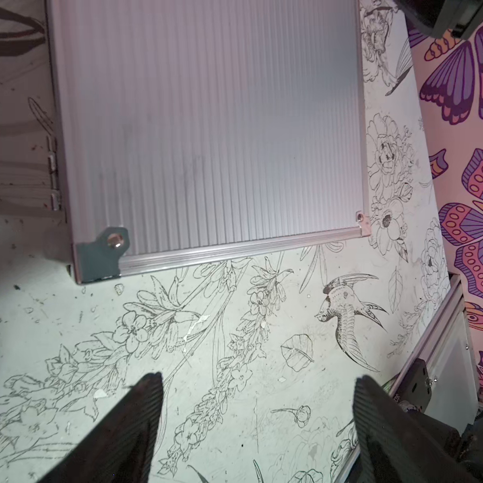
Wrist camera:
Q: How far to the side of the end effector does the aluminium case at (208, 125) lie?
A: 26 millimetres left
Q: How far to go forward till I'm level with the aluminium case?
A: 80 millimetres
Q: Point the gripper at the aluminium case: going by the camera picture, up or down?
A: up
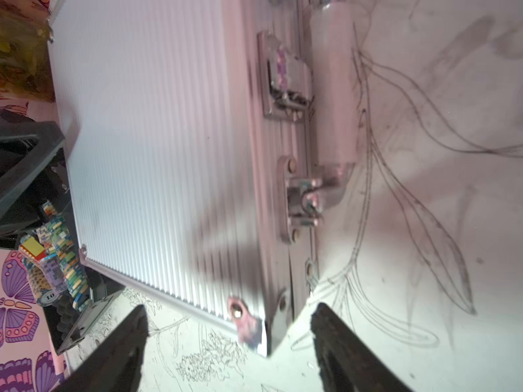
Q: How far to the side of the end effector does the latch at (286, 82) lie?
A: 21 millimetres right
Q: How far to go forward till I'm level with the latch at (286, 82)?
A: 31 millimetres
Q: Point the gripper at the latch at (286, 82): going by the camera picture, up or down?
A: up
